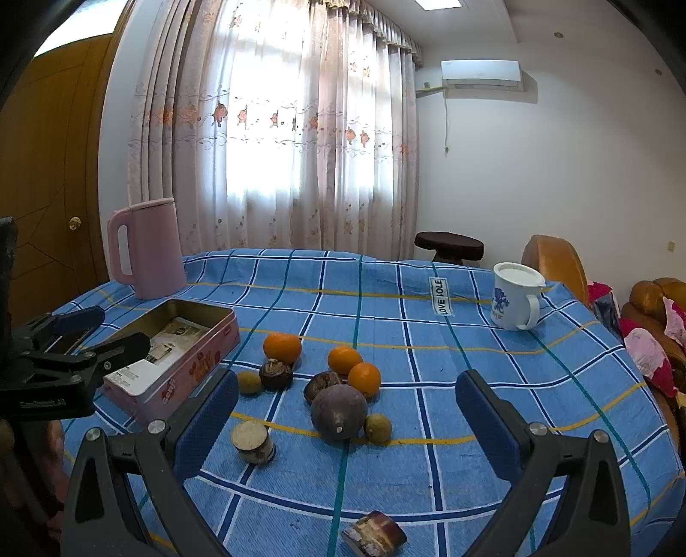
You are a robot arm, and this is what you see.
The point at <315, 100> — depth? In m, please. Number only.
1.22
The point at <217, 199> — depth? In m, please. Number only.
1.07
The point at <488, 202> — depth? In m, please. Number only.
2.08
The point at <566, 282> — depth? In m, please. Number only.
0.92
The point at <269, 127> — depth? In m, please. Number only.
1.16
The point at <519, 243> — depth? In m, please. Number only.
2.00
